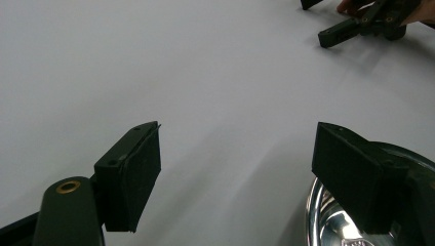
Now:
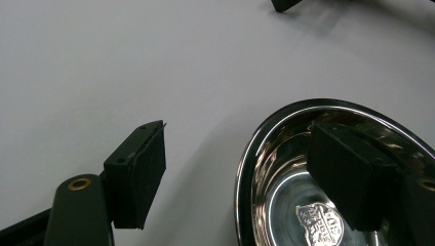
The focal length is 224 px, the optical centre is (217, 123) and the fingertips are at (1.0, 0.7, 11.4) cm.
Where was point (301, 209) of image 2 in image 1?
[346, 243]
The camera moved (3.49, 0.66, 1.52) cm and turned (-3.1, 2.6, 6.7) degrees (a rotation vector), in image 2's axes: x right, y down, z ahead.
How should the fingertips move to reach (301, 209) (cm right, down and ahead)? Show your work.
In image 1: (346, 243)
Lens distortion: small
With the camera's turn undone = (346, 243) rotated by (3.1, -2.6, -6.7) degrees = (342, 211)
Shift in x = 342 - 301 = 41 px
Pixels from centre = 342 - 217 = 125 px
Depth = (focal length * move right - pixels from centre * move ahead) / shift = (224 * 3.49 - 125 * 1.52) / 41 = (781.76 - 190) / 41 = 591.76 / 41 = 14.4 cm
Right of the camera = (x - centre x) * depth / focal length = (301 - 217) * 14.4 / 224 = 5.4 cm
Down from the camera = (y - centre y) * depth / focal length = (209 - 123) * 14.4 / 224 = 5.5 cm
Offset = (right, down, depth) - fingertips = (5.4, 5.5, 14.4) - (1.0, 0.7, 11.4) = (4.4, 4.8, 3.0) cm
Between the fingers? no
